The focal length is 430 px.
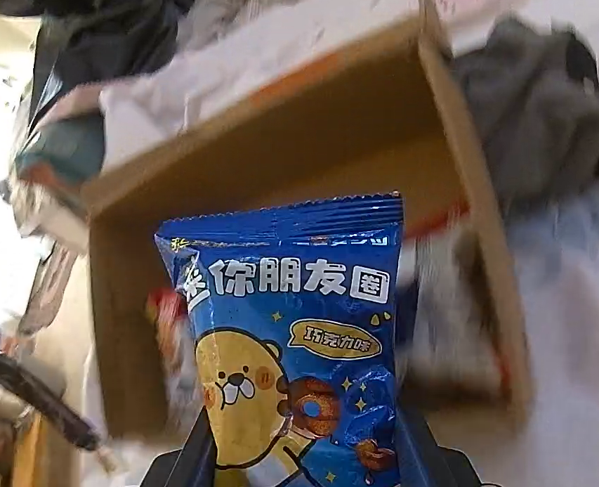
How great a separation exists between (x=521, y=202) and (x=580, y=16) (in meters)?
0.23

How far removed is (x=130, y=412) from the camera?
298 millimetres

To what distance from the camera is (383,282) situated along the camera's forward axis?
4.62 inches

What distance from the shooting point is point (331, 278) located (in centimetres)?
11.7

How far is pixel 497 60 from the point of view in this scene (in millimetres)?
279

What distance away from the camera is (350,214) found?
0.13m

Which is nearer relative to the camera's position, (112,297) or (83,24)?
(112,297)

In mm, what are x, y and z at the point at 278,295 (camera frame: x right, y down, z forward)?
(-6, 14, 116)

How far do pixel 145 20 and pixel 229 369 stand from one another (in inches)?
34.07

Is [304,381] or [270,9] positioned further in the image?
[270,9]

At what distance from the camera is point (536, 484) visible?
18.0cm

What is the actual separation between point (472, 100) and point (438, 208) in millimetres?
81

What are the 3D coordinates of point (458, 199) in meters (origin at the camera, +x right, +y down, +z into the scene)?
(0.101, -0.030, 0.263)

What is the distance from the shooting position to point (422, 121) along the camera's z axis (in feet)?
0.86

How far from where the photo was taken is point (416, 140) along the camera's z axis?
28.3 cm

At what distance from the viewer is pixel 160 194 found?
1.017ft

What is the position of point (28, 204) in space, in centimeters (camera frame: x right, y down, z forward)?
(-63.3, -11.3, 87.2)

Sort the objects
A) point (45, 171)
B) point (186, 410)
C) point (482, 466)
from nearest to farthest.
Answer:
point (482, 466), point (186, 410), point (45, 171)

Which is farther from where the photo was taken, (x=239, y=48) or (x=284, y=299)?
(x=239, y=48)

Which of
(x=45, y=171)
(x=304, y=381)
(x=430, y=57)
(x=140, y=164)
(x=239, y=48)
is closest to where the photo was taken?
(x=304, y=381)

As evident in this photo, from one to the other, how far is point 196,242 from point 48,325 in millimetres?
2366

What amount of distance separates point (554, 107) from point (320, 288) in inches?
8.77

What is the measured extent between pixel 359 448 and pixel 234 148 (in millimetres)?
210
